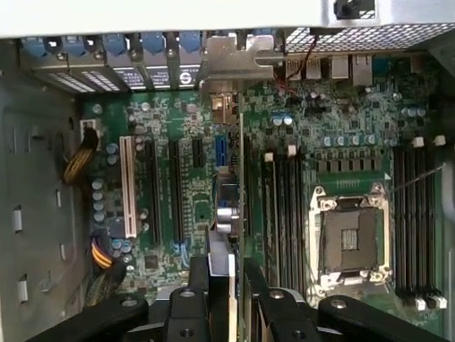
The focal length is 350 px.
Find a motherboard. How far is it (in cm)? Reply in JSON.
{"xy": [344, 220], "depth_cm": 31.9}
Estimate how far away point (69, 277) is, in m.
0.264
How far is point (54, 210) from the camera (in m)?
0.241
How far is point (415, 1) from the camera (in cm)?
16.3
